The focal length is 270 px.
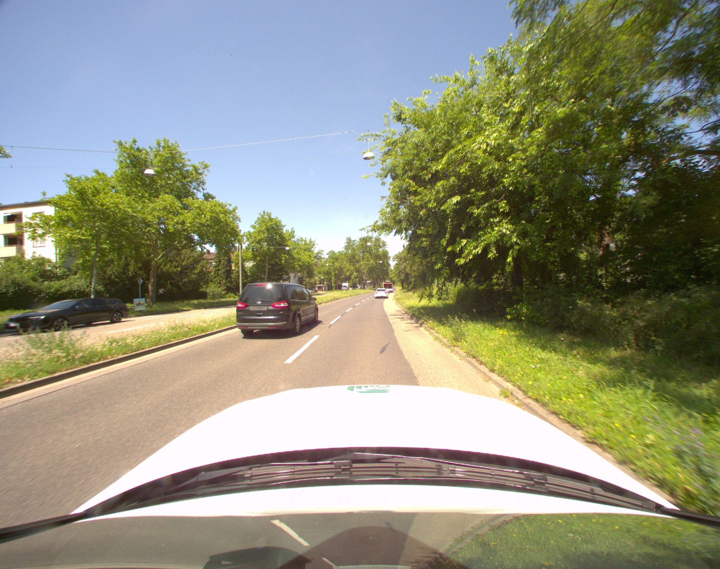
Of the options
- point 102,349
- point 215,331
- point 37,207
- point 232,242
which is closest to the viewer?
point 102,349

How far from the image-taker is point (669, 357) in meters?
4.63

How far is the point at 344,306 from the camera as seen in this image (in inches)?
936

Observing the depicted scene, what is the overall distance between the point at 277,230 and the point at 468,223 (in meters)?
40.1

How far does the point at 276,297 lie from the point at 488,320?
7.48 metres

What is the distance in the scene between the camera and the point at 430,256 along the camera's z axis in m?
10.4

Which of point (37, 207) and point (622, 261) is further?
point (37, 207)

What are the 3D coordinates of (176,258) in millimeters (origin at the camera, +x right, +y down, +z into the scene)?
(-27139, -3473, 38727)

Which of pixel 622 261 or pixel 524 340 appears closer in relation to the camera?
pixel 524 340

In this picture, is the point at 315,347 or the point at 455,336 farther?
the point at 315,347

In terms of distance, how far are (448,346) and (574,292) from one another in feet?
15.8

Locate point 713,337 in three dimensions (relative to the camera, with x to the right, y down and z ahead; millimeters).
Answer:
(5141, 803, 3977)

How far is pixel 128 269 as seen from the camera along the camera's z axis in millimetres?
32481

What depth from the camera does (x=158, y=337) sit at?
7118 mm

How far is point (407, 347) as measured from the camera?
694 centimetres

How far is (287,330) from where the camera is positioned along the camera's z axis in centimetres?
777

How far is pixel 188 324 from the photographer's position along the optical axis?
27.1 ft

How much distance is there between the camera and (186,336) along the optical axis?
795 cm

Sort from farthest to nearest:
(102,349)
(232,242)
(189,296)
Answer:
(189,296) → (232,242) → (102,349)

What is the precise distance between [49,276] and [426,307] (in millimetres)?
39714

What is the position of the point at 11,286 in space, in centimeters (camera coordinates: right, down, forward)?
(-3195, 35, 2437)

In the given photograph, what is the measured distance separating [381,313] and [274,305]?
9.62 meters

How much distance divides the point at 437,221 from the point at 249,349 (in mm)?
6582
